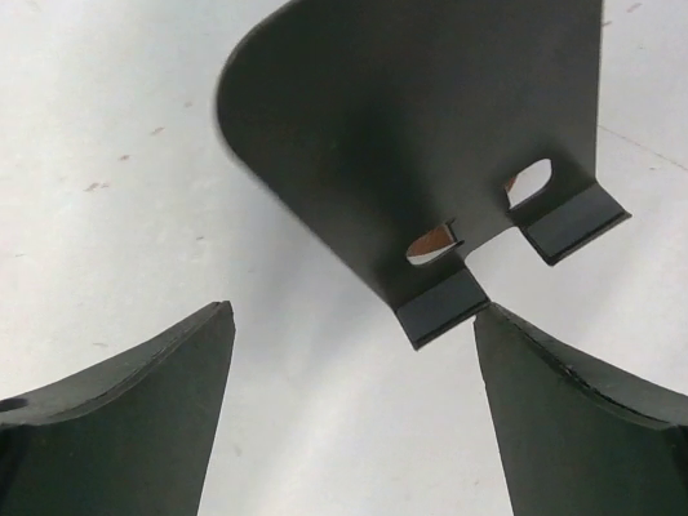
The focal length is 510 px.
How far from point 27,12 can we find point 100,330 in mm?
114

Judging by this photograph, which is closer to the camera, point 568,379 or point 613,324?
point 568,379

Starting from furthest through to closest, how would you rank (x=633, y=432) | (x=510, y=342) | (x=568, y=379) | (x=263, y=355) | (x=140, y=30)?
(x=263, y=355), (x=140, y=30), (x=510, y=342), (x=568, y=379), (x=633, y=432)

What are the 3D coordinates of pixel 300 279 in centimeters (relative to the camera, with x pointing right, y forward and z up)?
(-1.7, 19.4, -0.8)

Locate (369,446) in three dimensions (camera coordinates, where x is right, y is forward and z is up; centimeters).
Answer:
(1.1, 21.4, -8.0)

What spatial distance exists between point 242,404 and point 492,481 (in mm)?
115

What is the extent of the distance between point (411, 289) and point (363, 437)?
85 millimetres

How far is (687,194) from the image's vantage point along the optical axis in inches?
7.52

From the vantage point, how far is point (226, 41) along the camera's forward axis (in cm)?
17.2

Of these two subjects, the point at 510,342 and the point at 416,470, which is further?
the point at 416,470

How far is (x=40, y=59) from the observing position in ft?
0.56

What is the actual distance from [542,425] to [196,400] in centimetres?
7.5

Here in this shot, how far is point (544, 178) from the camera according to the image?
0.18 m

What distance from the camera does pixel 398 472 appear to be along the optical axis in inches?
8.58

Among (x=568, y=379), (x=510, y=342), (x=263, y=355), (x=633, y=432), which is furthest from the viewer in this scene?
(x=263, y=355)

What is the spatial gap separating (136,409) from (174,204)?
11.3 cm

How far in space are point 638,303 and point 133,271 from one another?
0.657 ft

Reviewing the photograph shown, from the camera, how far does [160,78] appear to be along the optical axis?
0.572 feet

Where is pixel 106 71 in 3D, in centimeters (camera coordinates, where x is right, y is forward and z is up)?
(-8.1, 17.3, 6.4)

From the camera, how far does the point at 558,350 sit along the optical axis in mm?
102

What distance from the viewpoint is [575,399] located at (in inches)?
3.17

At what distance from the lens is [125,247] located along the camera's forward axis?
189mm

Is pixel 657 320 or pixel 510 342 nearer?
pixel 510 342
